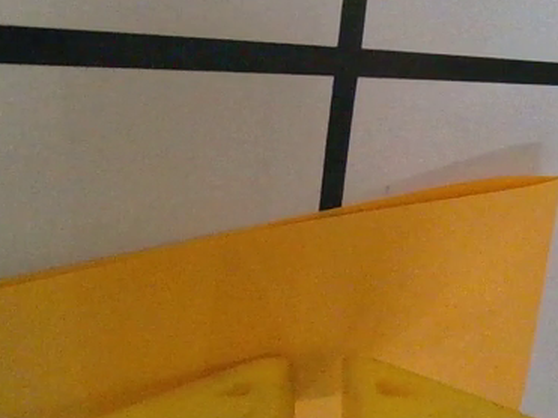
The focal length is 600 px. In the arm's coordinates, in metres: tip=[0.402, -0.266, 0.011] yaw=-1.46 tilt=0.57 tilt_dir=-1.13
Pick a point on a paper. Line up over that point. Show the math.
Paper: at (423, 283)
Spot straight below the gripper: (310, 382)
Error right in the picture ≈ 0.021 m
Error up in the picture ≈ 0.012 m
Picture right, in the arm's axes = (cos(yaw), sin(yaw)) = (cos(-1.46), sin(-1.46)) = (0.111, -0.994)
Picture up, in the arm's axes = (-sin(yaw), cos(yaw)) = (0.994, 0.111)
Move = error right · picture right + error up · picture up = 0.021 · (0.111, -0.994) + 0.012 · (0.994, 0.111) = (0.014, -0.020) m
New position = tip + move = (0.402, -0.266) + (0.014, -0.020) = (0.416, -0.286) m
Distance to move = √(0.014² + (-0.020)²) = 0.024 m
Already lined up (within 0.02 m)? 0.024 ≥ 0.02, so no
